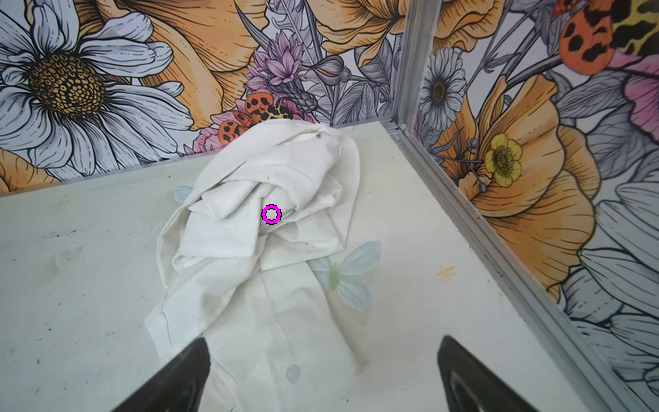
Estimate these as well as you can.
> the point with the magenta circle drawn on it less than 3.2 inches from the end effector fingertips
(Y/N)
N
